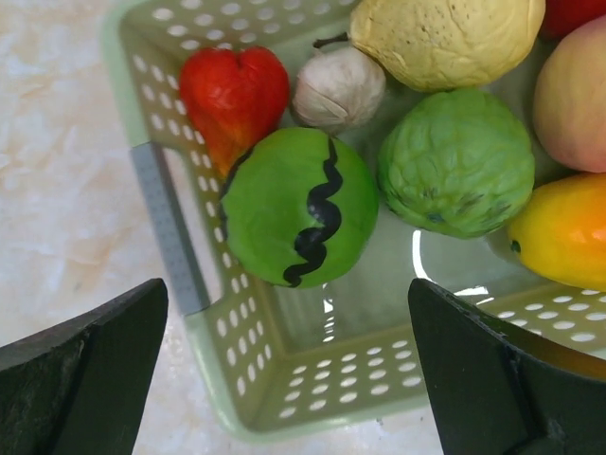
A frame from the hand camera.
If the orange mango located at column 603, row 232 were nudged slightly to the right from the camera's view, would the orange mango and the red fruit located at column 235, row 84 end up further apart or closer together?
further apart
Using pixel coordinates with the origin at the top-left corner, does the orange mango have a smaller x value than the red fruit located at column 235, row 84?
no
